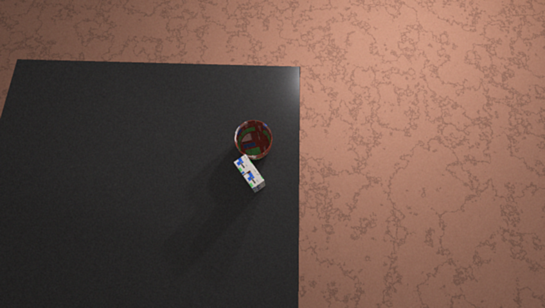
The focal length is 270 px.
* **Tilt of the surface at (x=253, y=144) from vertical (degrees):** 90 degrees
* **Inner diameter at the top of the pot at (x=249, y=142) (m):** 0.13 m
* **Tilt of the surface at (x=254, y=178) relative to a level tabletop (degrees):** 0 degrees
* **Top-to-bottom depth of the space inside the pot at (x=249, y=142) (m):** 0.09 m
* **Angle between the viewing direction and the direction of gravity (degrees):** 13 degrees
